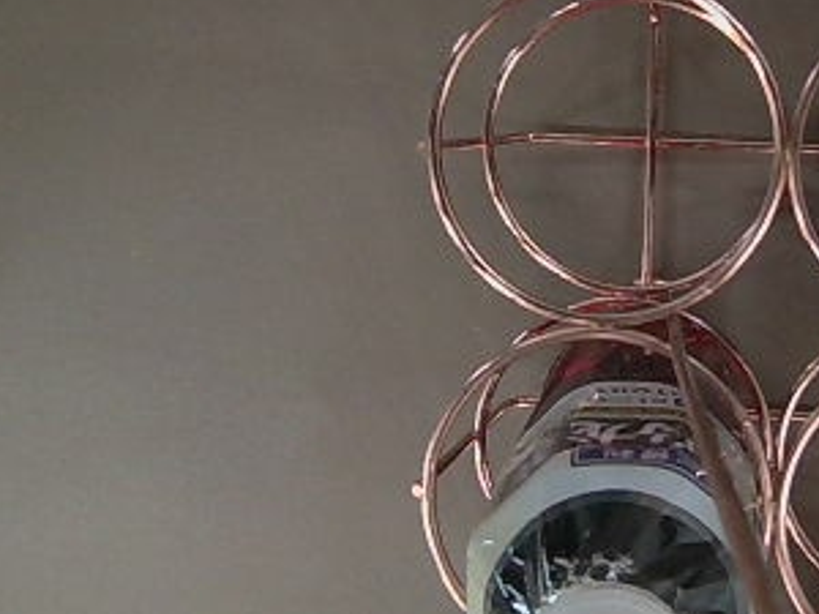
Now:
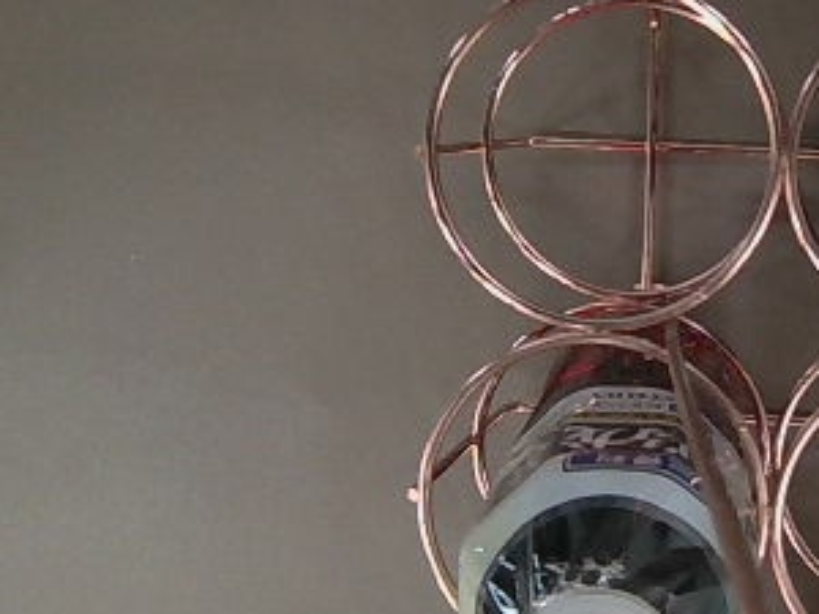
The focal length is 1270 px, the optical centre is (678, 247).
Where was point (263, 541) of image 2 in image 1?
[265, 537]
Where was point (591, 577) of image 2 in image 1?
[599, 571]
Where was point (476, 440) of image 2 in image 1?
[478, 436]
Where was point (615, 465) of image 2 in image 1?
[623, 459]
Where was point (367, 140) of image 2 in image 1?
[369, 136]
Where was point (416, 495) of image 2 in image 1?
[420, 491]
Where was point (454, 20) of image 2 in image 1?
[456, 16]
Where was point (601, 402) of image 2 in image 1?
[606, 397]
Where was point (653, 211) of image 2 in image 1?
[656, 206]
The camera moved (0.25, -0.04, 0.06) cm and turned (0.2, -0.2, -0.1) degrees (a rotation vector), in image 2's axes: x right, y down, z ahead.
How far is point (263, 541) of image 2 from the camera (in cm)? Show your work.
Same point in image 1: (265, 537)
Lens distortion: small
Without the rotation = (265, 537) rotated by (-0.2, 0.2, 0.1) degrees = (269, 541)
Disparity in x = 269 − 263 = 6 px, too small to triangulate
Depth by eye ≈ 44.7 cm
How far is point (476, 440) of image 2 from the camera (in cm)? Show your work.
Same point in image 1: (478, 436)
Lens distortion: small
Without the rotation = (478, 436) rotated by (-0.2, 0.2, 0.1) degrees = (482, 440)
Disparity in x = 482 − 476 = 6 px, too small to triangulate
Depth by eye ≈ 42.8 cm
